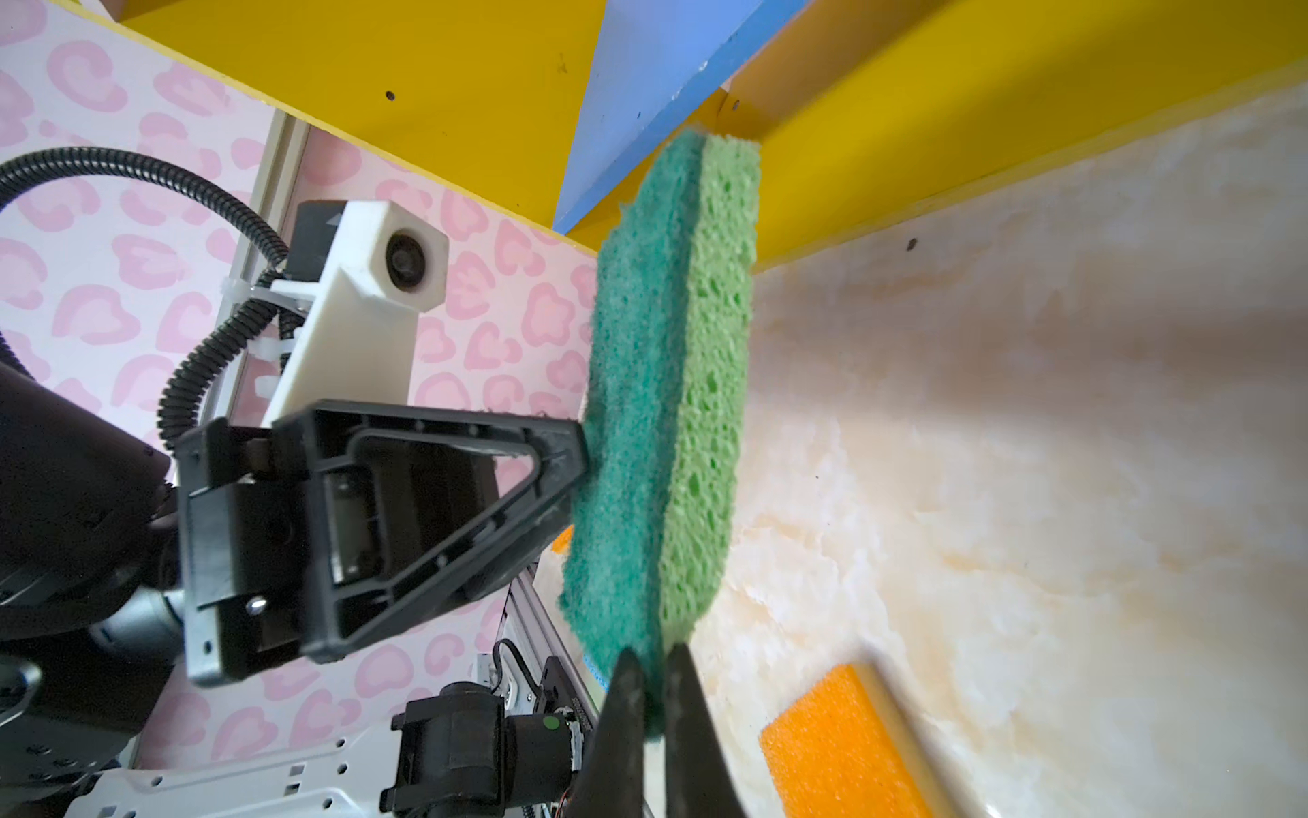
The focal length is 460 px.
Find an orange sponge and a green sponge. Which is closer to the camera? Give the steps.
Orange sponge: at (847, 762), depth ≈ 19.8 cm
Green sponge: at (670, 322), depth ≈ 9.7 cm
Compare the depths: 9.7 < 19.8
Closer to the camera: green sponge
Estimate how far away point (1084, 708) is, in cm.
15.5
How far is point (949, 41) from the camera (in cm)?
24.5
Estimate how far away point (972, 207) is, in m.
0.227
